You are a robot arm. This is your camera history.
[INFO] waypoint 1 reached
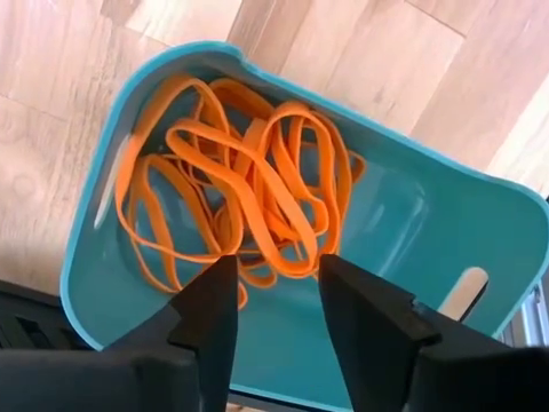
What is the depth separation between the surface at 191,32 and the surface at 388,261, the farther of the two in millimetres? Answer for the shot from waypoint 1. approximately 53 millimeters
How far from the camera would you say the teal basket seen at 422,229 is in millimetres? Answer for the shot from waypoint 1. approximately 188 millimeters
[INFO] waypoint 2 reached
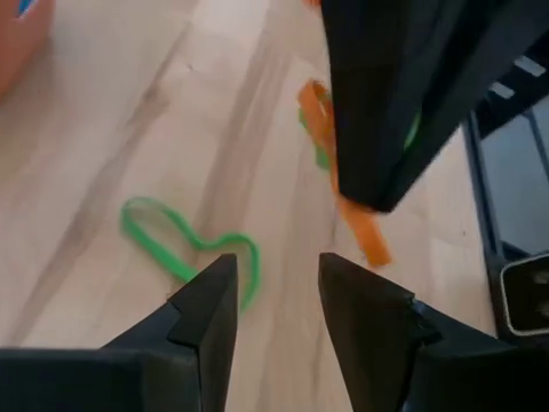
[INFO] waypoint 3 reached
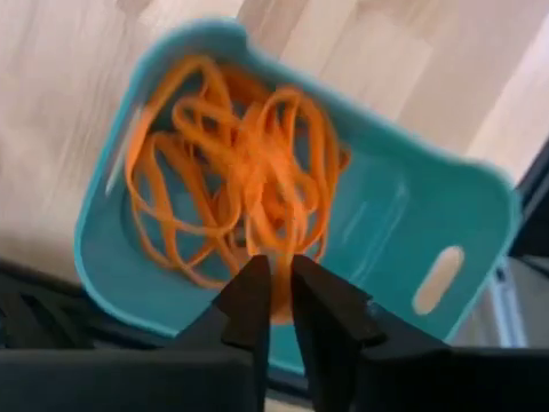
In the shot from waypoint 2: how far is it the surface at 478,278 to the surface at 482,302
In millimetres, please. approximately 16 millimeters
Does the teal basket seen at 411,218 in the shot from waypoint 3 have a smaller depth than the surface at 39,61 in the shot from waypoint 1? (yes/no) no
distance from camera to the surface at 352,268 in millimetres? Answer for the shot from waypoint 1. approximately 94 millimeters
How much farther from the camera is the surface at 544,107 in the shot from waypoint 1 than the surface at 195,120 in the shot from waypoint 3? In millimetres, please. 41 millimeters
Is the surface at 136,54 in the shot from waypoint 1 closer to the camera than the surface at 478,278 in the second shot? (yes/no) yes
